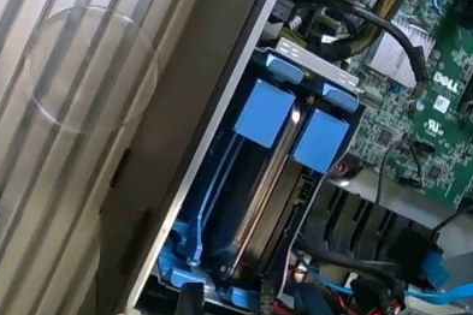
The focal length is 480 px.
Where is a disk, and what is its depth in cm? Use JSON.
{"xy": [92, 70], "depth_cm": 35.0}
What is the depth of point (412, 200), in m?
0.416
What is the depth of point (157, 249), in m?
0.196
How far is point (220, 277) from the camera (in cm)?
23.1
